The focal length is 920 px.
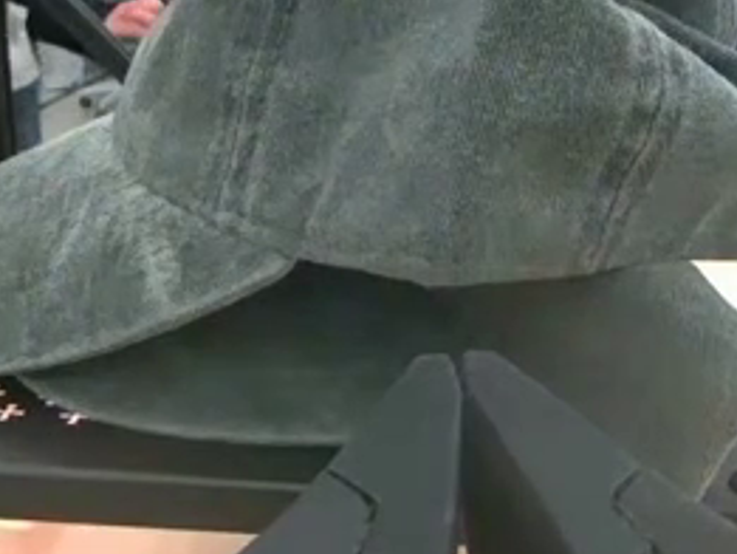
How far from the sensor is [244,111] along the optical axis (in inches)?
6.85

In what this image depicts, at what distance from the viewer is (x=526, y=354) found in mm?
180

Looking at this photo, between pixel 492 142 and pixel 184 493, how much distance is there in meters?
0.097

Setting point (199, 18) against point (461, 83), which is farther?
point (199, 18)

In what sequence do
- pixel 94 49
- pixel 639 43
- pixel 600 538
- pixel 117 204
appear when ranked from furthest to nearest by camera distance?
1. pixel 94 49
2. pixel 117 204
3. pixel 639 43
4. pixel 600 538

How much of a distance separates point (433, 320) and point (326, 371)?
1.05 inches

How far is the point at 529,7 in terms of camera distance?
0.147 metres

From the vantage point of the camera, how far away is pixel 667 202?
0.492ft

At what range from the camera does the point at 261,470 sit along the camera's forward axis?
7.60 inches

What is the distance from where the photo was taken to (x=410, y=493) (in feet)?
0.230

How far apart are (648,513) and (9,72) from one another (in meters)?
0.783

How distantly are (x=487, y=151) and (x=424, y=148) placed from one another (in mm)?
11

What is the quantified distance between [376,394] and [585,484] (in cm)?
12.7

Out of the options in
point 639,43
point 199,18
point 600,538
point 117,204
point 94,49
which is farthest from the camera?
point 94,49

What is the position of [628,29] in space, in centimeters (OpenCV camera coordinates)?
(4.2, -4.0, 14.5)

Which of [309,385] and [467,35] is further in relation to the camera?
[309,385]

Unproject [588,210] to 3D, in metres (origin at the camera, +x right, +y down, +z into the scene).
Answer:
(0.037, -0.011, 0.152)

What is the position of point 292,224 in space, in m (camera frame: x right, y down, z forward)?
(-0.014, -0.010, 0.170)

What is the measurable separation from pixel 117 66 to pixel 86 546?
463mm

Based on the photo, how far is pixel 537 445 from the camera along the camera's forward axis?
8.0cm

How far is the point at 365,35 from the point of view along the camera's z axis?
0.165 meters

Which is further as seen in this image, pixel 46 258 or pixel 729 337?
pixel 46 258

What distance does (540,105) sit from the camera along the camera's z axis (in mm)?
149
